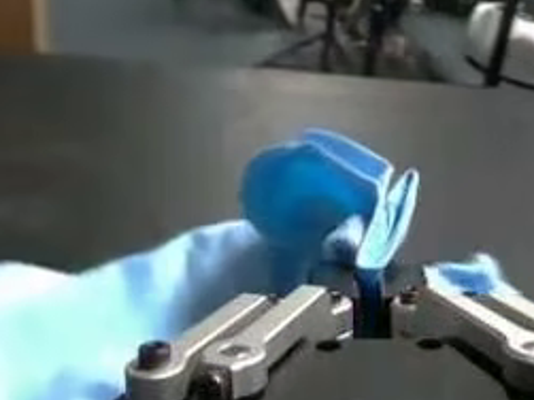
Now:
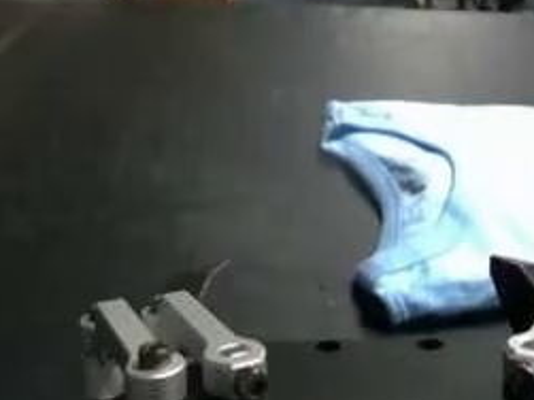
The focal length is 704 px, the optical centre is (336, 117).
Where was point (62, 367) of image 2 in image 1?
out of view
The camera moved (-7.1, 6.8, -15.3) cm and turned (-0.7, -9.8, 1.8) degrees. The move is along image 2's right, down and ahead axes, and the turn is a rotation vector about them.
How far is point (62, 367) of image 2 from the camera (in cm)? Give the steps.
In image 1: out of view, so can't triangulate
Depth by eye ≈ 29.7 cm
